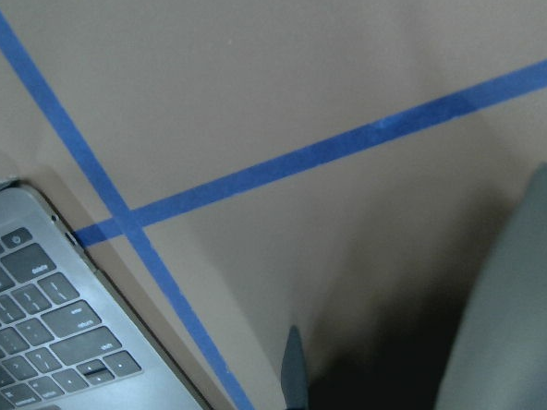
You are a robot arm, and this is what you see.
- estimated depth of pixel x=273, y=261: 0.20m
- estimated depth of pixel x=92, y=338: 0.23m
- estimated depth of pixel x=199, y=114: 0.17m
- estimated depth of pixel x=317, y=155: 0.18m
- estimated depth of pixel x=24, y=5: 0.16m
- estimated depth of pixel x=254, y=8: 0.15m
